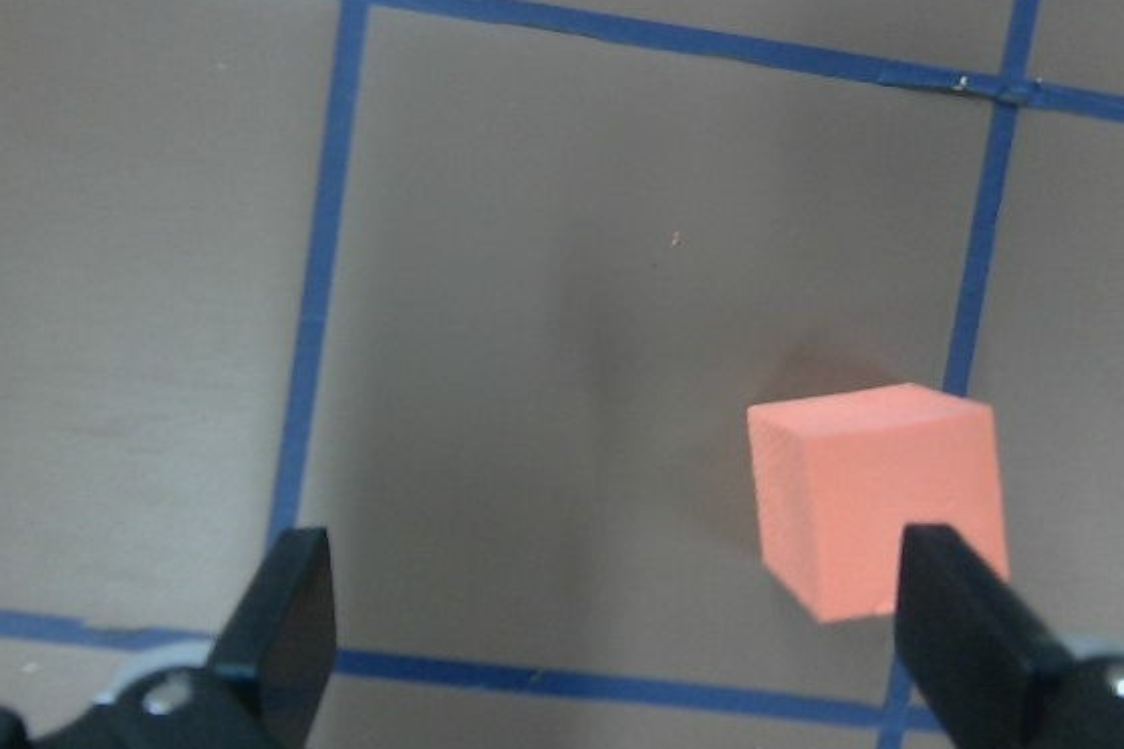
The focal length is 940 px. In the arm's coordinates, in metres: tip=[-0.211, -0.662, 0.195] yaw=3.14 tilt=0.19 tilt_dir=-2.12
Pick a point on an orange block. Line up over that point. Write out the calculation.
Orange block: pixel (853, 468)
Going straight down, the gripper lands at: (536, 410)
Error right in the image ~ 0.096 m
Error up in the image ~ -0.014 m
Image right, in the arm's axes = (cos(yaw), sin(yaw)) = (cos(3.14), sin(3.14)) = (-1.000, 0.002)
Image up, in the arm's axes = (-sin(yaw), cos(yaw)) = (-0.002, -1.000)
Move = error right * image right + error up * image up = 0.096 * (-1.000, 0.002) + (-0.014) * (-0.002, -1.000) = (-0.096, 0.014) m
New position = tip + move = (-0.211, -0.662) + (-0.096, 0.014) = (-0.307, -0.648) m
Distance to move = sqrt((-0.096)**2 + 0.014**2) = 0.097 m
Lined up to begin with (within 0.02 m)? 0.097 >= 0.02, so no
